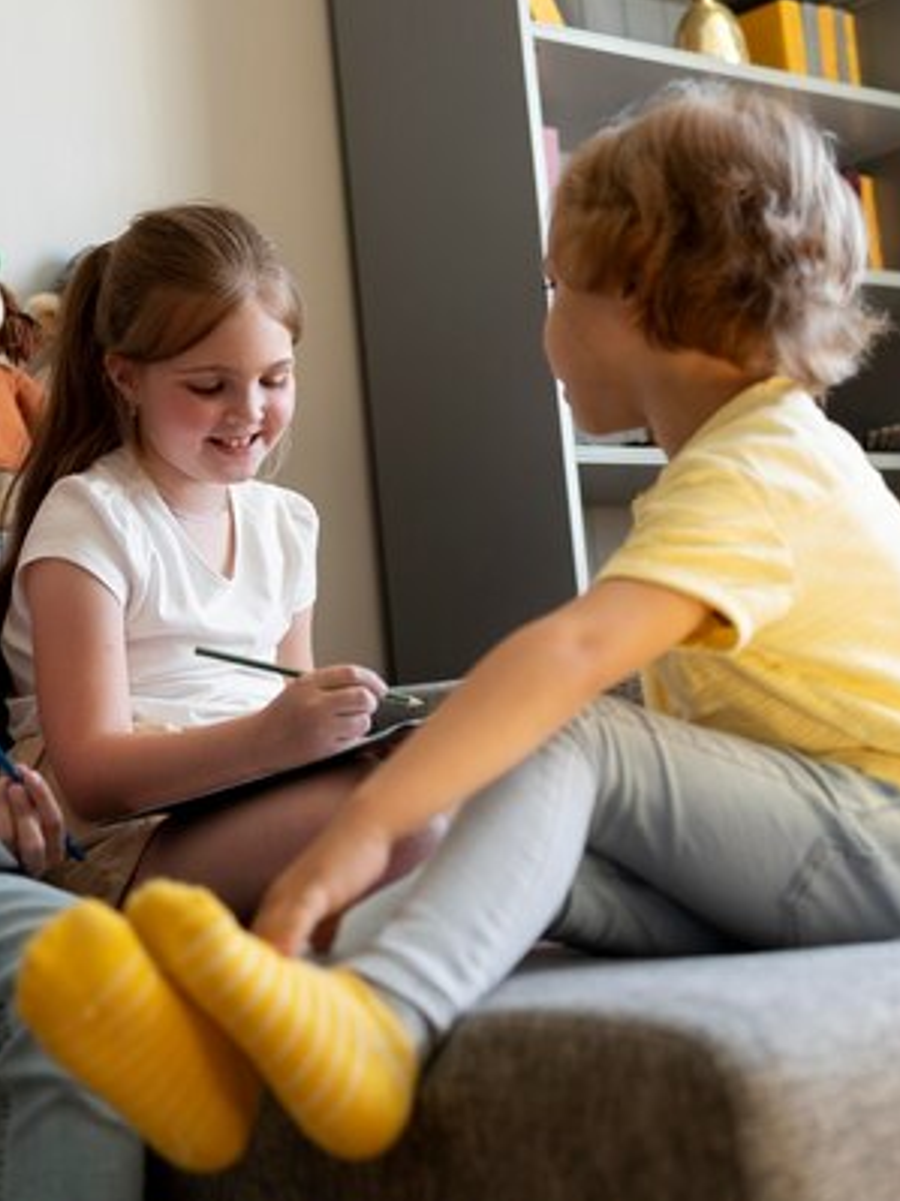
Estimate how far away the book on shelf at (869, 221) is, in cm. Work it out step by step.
Edges: (860, 172), (883, 268)
Real size ~ 14.6 cm
Apparent size = sqrt((883 - 860)**2 + (268 - 172)**2) = 99 px
Focal length ~ 1990 px
Depth = focal length * real size / apparent size = 1990 * 14.6 / 99 = 293.5 cm
